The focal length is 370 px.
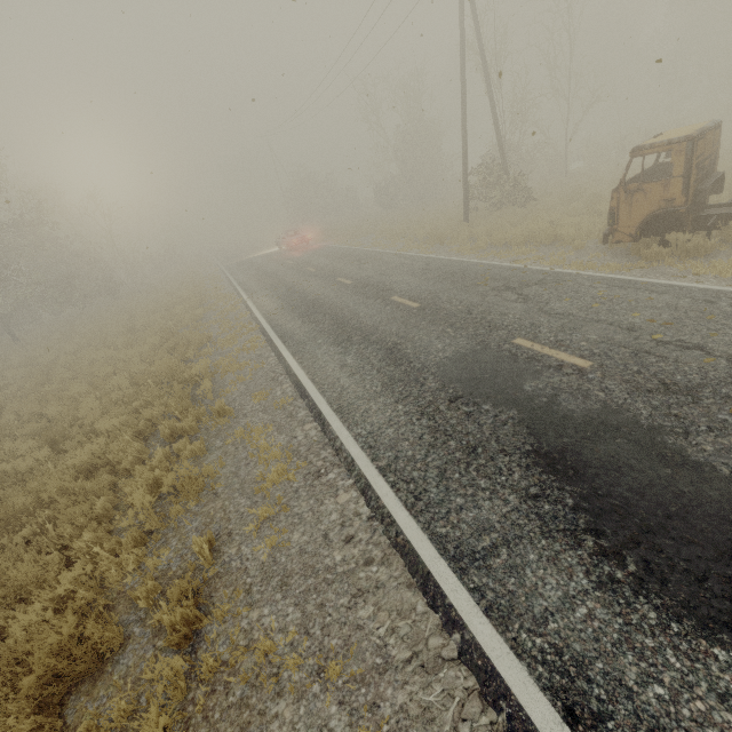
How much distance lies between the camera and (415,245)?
58.9 ft

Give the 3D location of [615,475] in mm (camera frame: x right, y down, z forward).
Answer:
(2601, 1137, 3809)

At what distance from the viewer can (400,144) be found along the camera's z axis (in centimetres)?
3094

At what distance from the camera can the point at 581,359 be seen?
5.70m

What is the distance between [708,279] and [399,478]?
25.3 feet

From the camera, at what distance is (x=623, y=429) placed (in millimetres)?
4289

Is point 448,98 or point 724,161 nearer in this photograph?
point 724,161

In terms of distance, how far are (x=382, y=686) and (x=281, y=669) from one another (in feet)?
3.13

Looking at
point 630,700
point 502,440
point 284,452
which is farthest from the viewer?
point 284,452

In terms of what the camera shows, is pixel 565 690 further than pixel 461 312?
No

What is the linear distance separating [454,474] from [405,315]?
567 centimetres

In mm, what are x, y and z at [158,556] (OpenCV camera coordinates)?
(-2783, 2553, 4906)

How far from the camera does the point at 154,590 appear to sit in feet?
14.3

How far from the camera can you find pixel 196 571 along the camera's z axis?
4516 mm

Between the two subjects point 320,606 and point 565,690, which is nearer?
point 565,690

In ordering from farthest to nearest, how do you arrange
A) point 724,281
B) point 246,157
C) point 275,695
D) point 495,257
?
point 246,157 → point 495,257 → point 724,281 → point 275,695

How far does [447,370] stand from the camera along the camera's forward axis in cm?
655

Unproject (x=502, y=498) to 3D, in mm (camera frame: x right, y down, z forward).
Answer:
(1489, 1440, 3988)

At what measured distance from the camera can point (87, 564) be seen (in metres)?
5.06

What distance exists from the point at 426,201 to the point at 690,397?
3153 cm

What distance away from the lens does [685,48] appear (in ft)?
96.1
